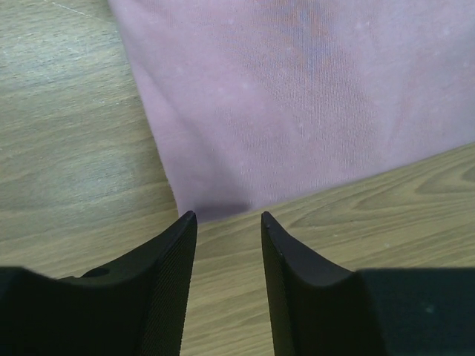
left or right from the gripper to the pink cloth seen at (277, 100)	Right.
